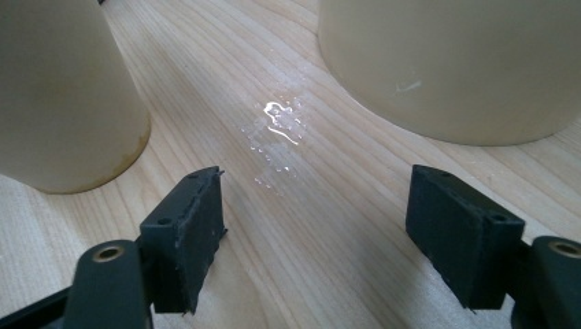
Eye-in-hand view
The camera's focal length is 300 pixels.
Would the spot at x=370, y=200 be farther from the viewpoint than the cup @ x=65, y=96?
Yes.
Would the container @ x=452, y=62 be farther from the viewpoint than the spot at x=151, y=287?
Yes.
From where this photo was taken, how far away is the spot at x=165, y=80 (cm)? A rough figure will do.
14 centimeters.
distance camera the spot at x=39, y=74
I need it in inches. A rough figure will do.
3 inches.
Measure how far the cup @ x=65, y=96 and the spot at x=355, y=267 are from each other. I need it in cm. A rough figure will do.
10 centimeters.
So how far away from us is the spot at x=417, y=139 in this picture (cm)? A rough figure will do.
12 centimeters.
